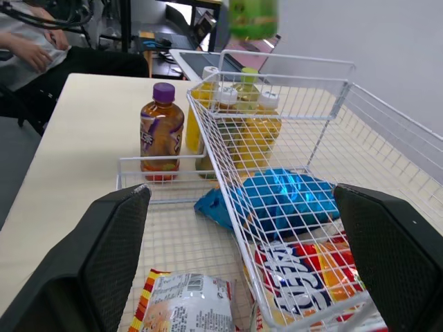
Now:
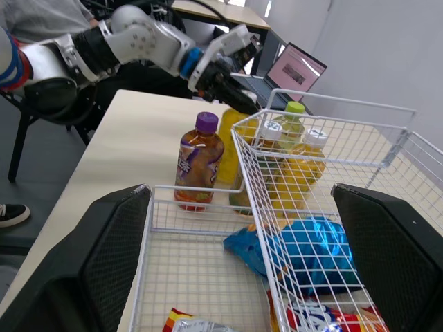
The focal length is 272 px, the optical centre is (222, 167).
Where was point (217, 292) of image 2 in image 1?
[192, 251]
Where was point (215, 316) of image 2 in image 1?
[192, 271]
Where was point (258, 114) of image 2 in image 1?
[211, 77]
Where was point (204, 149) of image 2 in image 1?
[164, 119]
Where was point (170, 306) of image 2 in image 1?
[149, 268]
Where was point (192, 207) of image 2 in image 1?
[159, 177]
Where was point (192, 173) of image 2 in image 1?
[156, 144]
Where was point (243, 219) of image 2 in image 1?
[210, 184]
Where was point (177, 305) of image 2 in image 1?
[155, 266]
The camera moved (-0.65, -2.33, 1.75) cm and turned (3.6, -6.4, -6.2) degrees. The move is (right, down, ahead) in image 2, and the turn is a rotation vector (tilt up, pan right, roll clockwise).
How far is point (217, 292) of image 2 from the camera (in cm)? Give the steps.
Same point in image 1: (192, 251)
Lens distortion: small
With the camera's turn undone = (192, 251) rotated by (-3.6, 6.4, 6.2) degrees = (212, 267)
Parallax in y = 267 - 292 = -25 px
Pixels from centre = 267 - 167 = 100 px
Depth = (focal length · move down - pixels from centre · move ahead) / parallax = (272 · (-2.33) - 100 · 1.75) / (-25) = (-633.76 - 175) / (-25) = -808.76 / (-25) = 32.4 cm
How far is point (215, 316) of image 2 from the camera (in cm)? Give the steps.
Same point in image 1: (192, 271)
Lens distortion: small
With the camera's turn undone = (192, 271) rotated by (-3.6, 6.4, 6.2) degrees = (210, 288)
Parallax in y = 288 - 316 = -28 px
Pixels from centre = 288 - 167 = 121 px
Depth = (focal length · move down - pixels from centre · move ahead) / parallax = (272 · (-2.33) - 121 · 1.75) / (-28) = (-633.76 - 211.75) / (-28) = -845.51 / (-28) = 30.2 cm
